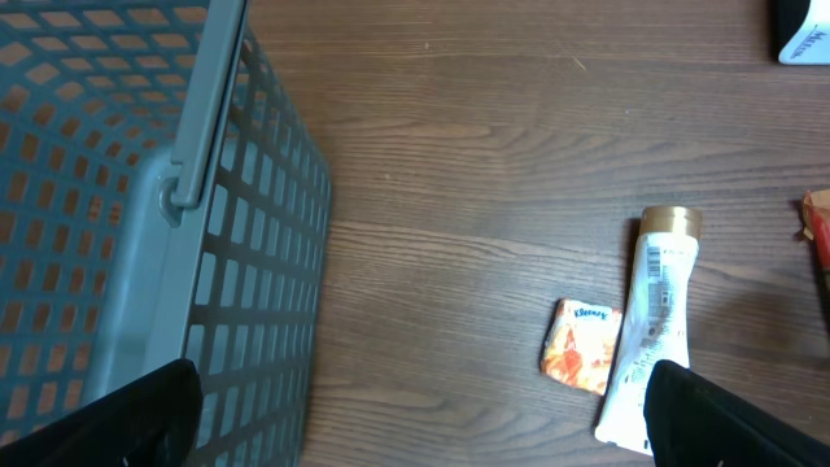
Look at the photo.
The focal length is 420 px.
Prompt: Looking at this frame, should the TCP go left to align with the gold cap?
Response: No.

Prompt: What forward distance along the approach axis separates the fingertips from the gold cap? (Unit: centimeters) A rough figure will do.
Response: The gold cap is 26 centimetres ahead.

